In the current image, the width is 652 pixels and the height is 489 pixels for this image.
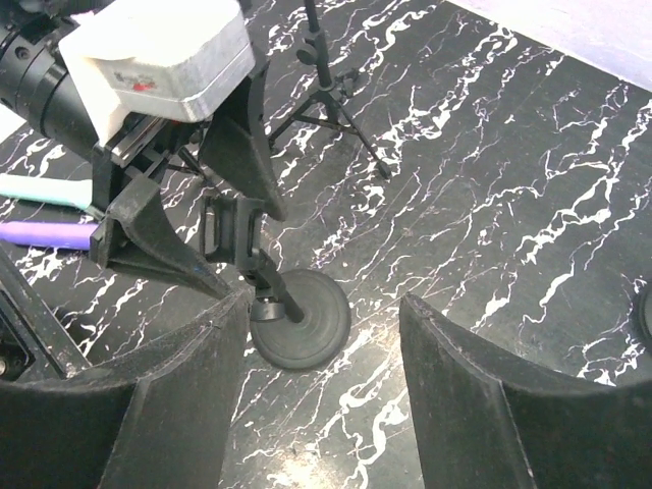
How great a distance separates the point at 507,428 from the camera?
0.199 ft

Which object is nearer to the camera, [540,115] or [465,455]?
[465,455]

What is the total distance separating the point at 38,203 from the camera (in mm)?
575

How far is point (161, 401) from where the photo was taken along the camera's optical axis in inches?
2.82

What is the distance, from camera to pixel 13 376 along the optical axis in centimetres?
48.1

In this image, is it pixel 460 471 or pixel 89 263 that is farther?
pixel 89 263

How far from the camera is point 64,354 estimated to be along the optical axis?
1.598ft

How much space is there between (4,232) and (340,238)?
0.452 m

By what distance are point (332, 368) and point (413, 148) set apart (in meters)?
0.291

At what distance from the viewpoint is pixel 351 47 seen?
0.592 meters

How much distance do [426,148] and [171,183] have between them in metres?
0.347

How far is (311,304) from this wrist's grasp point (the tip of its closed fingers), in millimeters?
308

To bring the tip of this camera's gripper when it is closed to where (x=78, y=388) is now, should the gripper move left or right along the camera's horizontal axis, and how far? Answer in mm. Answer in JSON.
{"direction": "left", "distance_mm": 31}

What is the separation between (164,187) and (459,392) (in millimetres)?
544

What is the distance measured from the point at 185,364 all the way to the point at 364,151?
1.546 ft

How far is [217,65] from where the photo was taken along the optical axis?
141mm

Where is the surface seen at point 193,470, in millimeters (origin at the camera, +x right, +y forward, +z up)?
(-30, 89, -50)

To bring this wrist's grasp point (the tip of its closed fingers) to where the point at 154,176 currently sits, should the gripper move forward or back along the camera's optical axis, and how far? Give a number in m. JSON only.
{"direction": "forward", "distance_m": 0.071}

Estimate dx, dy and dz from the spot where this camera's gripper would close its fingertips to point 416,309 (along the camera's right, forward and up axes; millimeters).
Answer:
(29, -25, 1)

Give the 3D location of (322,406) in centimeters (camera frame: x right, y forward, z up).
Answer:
(-0.4, 41.8, -16.6)

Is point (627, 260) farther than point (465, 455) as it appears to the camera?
Yes

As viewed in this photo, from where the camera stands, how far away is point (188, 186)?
0.545m

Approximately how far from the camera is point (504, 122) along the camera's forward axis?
50.7cm

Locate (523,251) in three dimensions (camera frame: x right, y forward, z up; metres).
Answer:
(0.220, 0.445, -0.003)

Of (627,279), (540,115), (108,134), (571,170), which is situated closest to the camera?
(108,134)

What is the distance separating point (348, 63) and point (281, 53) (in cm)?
10.9

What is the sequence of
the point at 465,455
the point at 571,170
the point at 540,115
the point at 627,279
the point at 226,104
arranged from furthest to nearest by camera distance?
the point at 540,115
the point at 571,170
the point at 627,279
the point at 226,104
the point at 465,455
